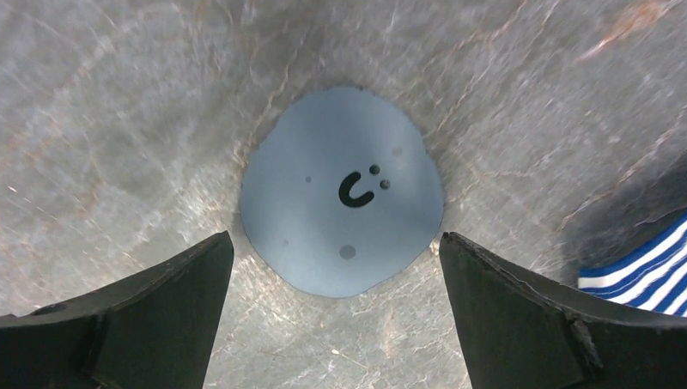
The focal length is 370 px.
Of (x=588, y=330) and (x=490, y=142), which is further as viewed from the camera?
(x=490, y=142)

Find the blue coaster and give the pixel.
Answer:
[341, 192]

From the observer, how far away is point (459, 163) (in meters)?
0.152

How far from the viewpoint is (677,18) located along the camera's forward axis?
138 millimetres

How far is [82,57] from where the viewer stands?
5.38 inches

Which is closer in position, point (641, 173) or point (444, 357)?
point (641, 173)

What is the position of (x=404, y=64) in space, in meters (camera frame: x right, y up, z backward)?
(0.023, 0.049, -0.140)

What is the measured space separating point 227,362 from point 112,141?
114mm

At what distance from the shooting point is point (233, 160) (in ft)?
0.491

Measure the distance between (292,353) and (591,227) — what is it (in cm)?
14.8

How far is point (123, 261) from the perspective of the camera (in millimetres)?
161

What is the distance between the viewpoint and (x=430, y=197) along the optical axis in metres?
0.156

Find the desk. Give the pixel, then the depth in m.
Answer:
(106, 119), 0.143 m

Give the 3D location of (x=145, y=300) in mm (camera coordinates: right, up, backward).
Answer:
(-45, -24, -83)

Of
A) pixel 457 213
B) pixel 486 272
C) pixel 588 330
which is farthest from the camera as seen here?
pixel 457 213

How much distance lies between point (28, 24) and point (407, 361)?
210mm

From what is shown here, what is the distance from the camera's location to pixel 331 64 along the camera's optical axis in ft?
0.458

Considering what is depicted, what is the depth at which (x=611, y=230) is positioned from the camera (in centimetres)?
16.3

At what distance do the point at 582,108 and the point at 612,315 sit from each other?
0.107 metres
